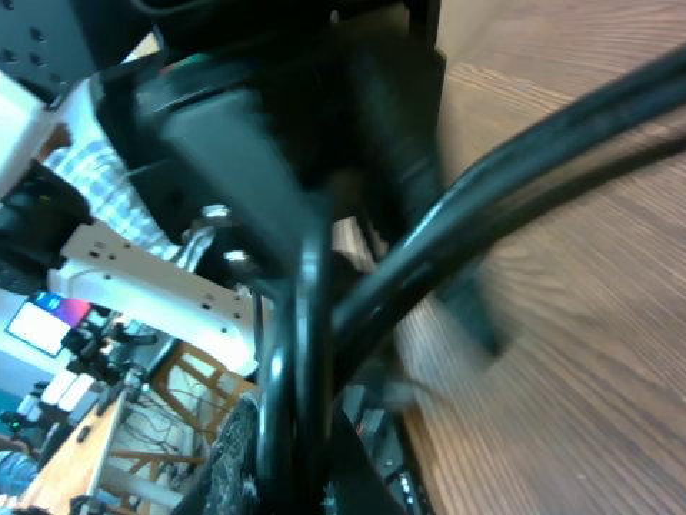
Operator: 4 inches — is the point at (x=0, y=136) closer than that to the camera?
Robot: No.
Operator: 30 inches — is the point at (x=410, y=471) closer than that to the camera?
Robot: Yes.
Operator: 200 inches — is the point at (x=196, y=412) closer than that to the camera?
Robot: Yes.
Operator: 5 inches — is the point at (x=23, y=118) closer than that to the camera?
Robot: No.
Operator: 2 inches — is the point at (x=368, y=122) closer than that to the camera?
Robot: No.
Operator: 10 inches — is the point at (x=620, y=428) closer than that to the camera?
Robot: No.
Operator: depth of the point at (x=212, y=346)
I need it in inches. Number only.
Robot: 16.6
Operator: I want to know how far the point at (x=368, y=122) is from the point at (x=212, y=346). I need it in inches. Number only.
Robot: 14.0
